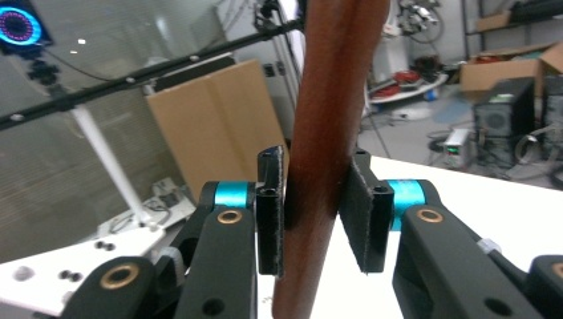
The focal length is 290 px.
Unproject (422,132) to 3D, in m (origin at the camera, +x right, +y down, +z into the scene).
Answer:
(1.109, -0.209, 2.251)

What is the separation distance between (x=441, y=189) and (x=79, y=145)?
260.1 cm

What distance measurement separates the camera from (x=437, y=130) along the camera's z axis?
2.19 metres

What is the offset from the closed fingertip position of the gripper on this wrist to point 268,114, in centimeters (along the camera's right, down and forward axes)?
(-10.0, -33.1, 202.6)

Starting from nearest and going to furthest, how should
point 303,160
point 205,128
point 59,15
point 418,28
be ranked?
point 303,160
point 205,128
point 59,15
point 418,28

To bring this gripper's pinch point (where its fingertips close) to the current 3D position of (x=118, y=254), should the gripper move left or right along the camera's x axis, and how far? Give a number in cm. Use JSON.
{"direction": "left", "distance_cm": 9.6}

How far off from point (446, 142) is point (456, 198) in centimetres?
138.1

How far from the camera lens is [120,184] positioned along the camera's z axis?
2089mm

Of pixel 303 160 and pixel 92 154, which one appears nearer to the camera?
pixel 303 160

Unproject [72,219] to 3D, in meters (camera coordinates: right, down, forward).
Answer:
(-1.697, 0.496, 2.325)

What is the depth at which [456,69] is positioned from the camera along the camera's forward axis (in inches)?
112.97

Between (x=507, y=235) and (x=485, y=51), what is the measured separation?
3120 millimetres

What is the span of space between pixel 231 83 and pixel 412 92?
179.4 centimetres

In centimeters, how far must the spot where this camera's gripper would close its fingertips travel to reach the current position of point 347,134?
3.4

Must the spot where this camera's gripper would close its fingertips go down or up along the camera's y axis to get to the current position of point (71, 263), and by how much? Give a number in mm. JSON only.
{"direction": "down", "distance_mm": 50}

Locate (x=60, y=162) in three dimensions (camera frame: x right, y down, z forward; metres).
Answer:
(-1.723, 0.030, 2.234)

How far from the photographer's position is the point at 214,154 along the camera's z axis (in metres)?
2.03

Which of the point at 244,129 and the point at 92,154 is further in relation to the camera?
the point at 92,154

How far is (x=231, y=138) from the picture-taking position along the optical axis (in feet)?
6.75

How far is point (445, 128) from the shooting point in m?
2.19

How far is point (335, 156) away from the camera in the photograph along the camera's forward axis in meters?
0.09

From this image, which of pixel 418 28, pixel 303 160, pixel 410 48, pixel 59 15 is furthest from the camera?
pixel 410 48

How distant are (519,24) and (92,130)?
3.46m

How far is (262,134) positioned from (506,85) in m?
1.51

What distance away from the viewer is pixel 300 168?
8.8cm

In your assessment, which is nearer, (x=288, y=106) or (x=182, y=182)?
(x=288, y=106)

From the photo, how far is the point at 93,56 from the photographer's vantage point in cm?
226.5
